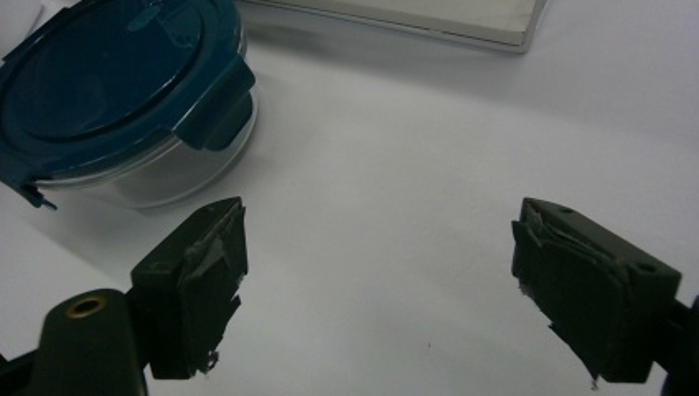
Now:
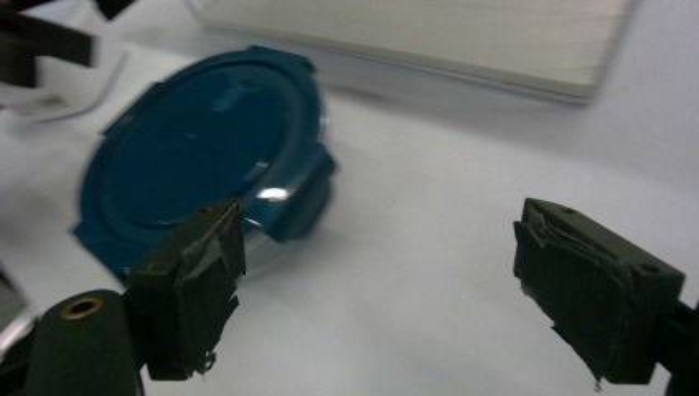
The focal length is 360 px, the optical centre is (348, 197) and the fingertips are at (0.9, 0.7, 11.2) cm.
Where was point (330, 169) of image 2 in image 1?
[251, 81]
